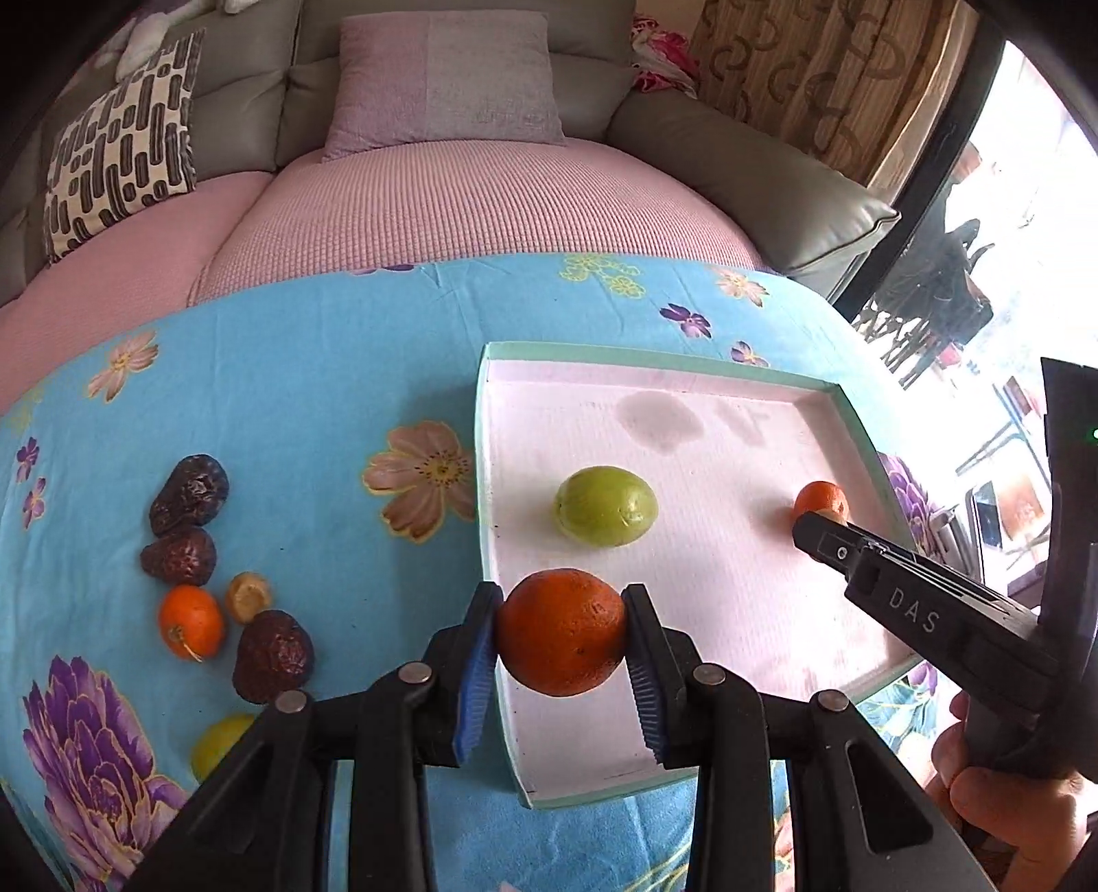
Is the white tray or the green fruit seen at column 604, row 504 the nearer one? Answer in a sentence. I'd say the green fruit.
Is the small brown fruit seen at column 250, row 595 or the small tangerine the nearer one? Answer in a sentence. I'd say the small brown fruit.
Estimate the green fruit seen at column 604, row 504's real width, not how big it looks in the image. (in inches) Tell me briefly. Somewhere near 2.0 in.
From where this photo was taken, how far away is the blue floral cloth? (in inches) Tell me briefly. 9.4 in or so.
